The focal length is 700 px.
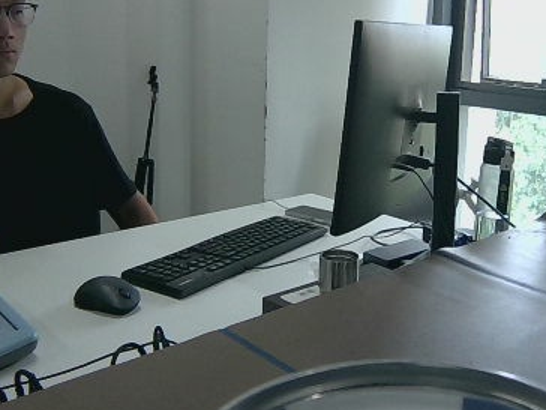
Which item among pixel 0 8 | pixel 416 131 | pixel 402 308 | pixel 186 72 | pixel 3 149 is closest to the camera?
pixel 402 308

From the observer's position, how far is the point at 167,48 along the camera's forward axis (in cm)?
260.0

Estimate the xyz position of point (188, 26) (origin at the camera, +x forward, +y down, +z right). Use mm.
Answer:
(2604, -664, -314)

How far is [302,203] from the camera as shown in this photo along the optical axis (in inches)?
68.28

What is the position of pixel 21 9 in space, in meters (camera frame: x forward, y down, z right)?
(1.401, -0.382, -0.488)

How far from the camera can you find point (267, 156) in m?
2.46

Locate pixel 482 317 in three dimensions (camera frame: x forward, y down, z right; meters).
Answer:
(0.840, 0.138, 0.255)

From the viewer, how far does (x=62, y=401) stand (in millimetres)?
659

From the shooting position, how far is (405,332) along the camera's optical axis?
0.80 meters

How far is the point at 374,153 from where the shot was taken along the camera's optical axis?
1081 millimetres

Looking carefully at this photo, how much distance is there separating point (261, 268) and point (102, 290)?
29.9cm

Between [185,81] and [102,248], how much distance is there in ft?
4.55

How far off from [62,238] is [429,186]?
793mm

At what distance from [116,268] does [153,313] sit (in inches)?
8.55

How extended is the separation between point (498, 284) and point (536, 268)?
0.11 m

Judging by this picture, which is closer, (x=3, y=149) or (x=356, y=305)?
(x=356, y=305)

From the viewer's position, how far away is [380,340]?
2.561 ft

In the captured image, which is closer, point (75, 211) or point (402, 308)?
point (402, 308)

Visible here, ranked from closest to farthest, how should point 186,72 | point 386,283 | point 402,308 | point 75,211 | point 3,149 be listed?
point 402,308
point 386,283
point 3,149
point 75,211
point 186,72

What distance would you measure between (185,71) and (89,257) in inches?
56.72

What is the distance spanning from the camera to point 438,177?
1.20 m

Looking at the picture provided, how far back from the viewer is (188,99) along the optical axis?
268.0 cm

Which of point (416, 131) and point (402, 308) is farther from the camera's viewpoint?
point (416, 131)
